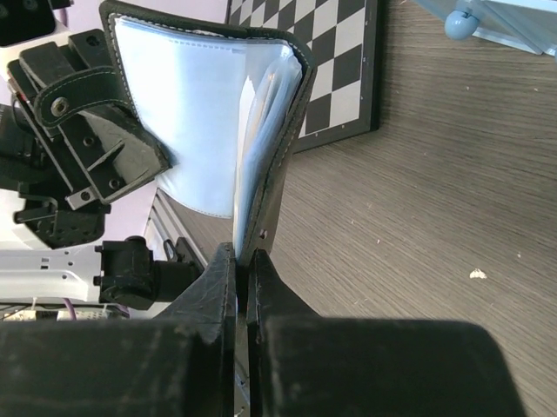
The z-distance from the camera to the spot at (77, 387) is 0.029 m.
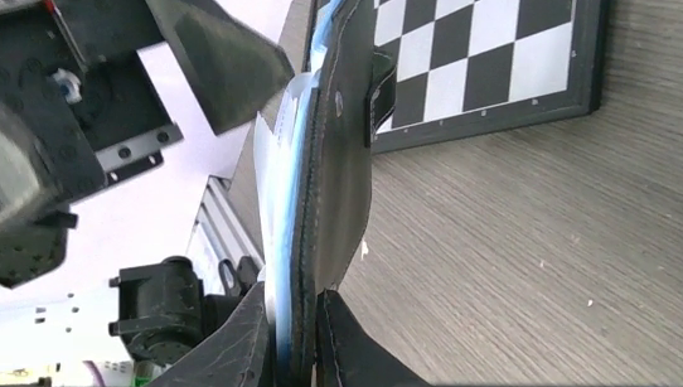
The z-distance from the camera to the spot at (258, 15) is 0.708 m.
